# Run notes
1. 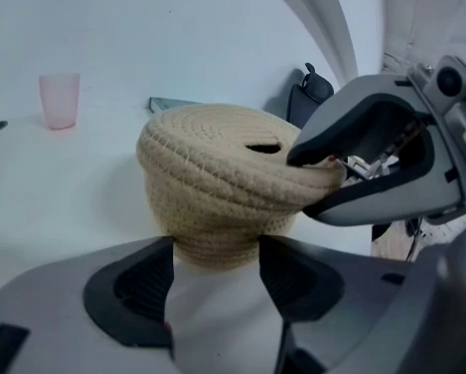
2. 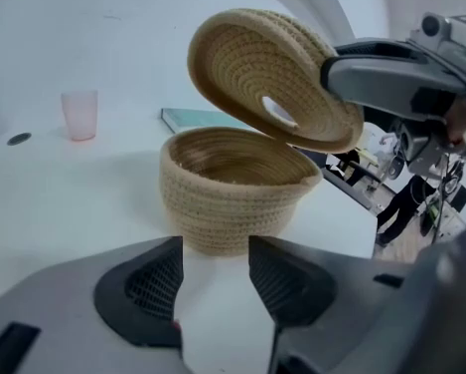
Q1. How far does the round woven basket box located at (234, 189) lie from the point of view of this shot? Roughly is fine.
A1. 10 cm.

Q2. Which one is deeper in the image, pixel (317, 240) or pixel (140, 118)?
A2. Pixel (140, 118).

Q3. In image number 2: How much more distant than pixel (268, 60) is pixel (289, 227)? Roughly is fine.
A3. 13 cm.

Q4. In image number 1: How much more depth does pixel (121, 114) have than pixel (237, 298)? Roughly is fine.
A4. 16 cm.

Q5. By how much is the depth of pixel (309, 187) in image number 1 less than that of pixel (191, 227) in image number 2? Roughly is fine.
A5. 5 cm.

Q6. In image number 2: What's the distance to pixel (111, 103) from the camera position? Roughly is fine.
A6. 30 cm.

